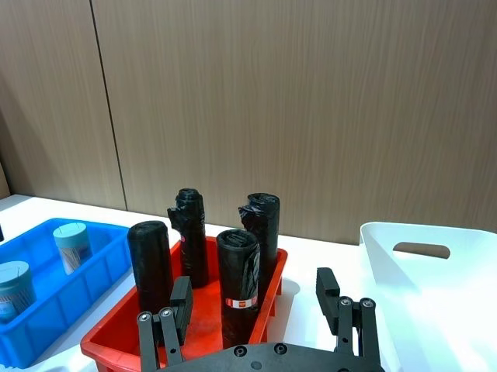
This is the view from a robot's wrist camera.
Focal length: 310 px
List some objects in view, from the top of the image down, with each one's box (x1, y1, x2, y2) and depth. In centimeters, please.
black plastic bag roll: [168, 188, 209, 288], 44.0 cm
black plastic bag roll: [238, 193, 280, 304], 40.5 cm
blue plastic basket: [0, 219, 130, 368], 39.6 cm
black plastic bag roll: [127, 221, 174, 314], 33.5 cm
white plastic bin: [360, 222, 497, 372], 42.7 cm
black plastic bag roll: [217, 229, 259, 349], 30.4 cm
red plastic basket: [81, 237, 287, 372], 34.6 cm

